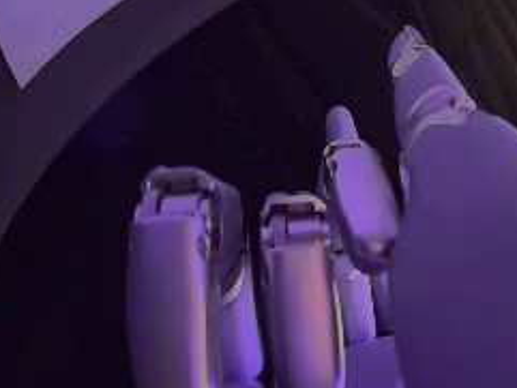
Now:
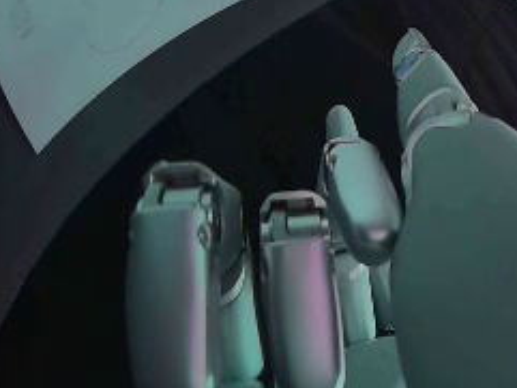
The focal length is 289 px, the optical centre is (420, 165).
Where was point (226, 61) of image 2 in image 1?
[219, 4]
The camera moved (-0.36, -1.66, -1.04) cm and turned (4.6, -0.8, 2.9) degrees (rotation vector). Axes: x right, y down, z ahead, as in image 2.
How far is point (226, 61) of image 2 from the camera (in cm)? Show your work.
Same point in image 1: (219, 4)
Lens distortion: too large to triangulate
Estimated depth ≈ 30.0 cm
